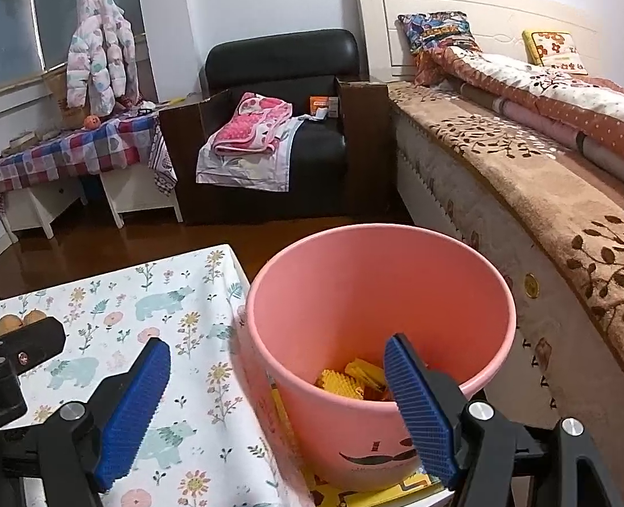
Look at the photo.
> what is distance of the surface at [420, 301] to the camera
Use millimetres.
about 368 millimetres
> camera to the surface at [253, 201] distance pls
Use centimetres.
about 141.3 centimetres
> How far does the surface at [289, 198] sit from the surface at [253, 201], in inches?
about 6.0 inches
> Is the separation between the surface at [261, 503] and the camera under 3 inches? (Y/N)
N
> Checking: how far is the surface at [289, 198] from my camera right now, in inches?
about 55.0 inches
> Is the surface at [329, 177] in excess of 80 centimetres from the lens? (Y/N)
Y
